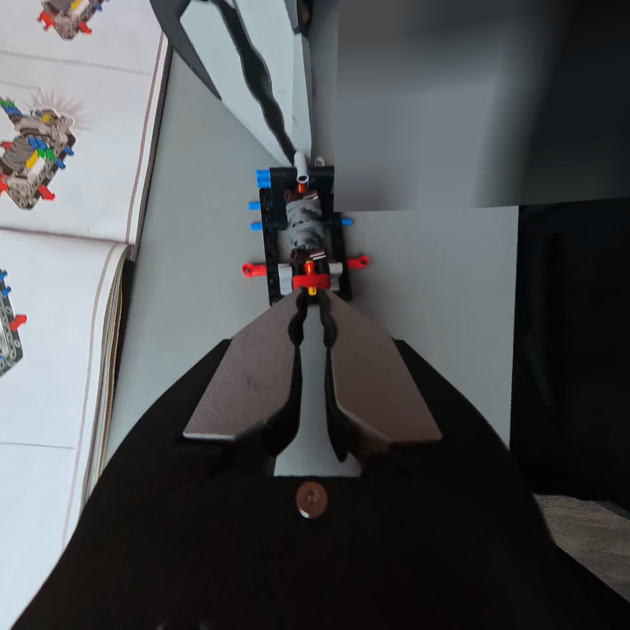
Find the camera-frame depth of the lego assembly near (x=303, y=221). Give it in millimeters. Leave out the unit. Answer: 164
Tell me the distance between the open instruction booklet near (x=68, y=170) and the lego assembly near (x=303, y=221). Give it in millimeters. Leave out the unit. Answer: 163
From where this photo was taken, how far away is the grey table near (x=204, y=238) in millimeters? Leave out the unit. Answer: 185
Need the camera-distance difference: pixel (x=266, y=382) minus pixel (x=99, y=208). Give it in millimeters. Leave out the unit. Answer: -96
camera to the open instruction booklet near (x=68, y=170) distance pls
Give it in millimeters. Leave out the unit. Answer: 177
